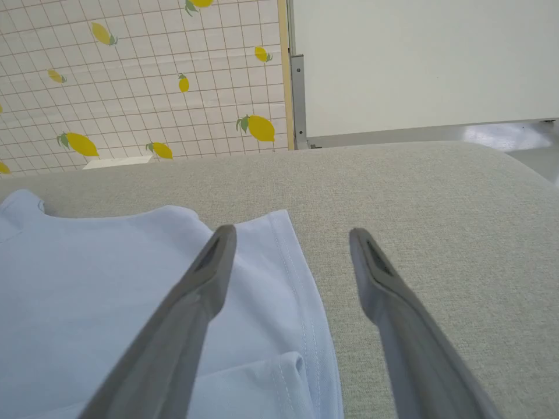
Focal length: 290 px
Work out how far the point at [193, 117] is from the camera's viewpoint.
Close to 34.9 in.
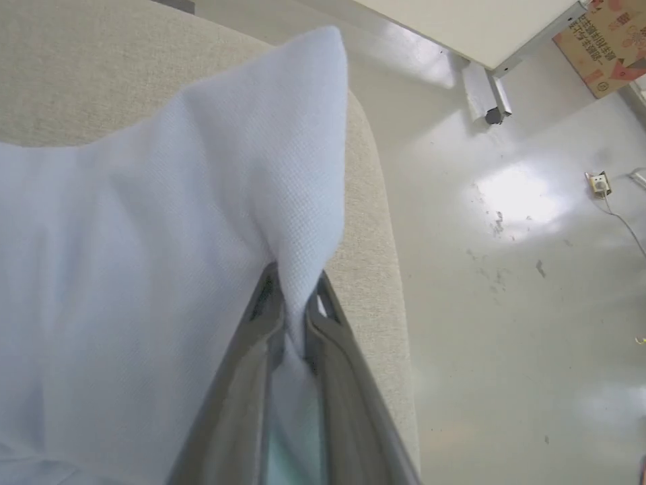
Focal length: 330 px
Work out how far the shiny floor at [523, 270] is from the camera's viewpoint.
Close to 43.9 in.
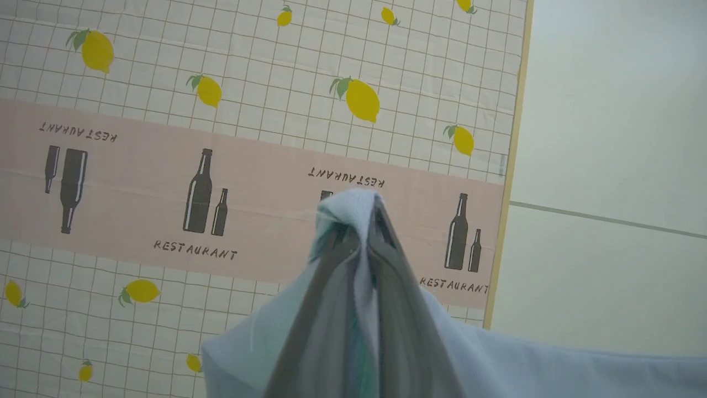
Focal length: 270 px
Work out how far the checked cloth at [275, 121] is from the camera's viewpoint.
Close to 22.8 in.
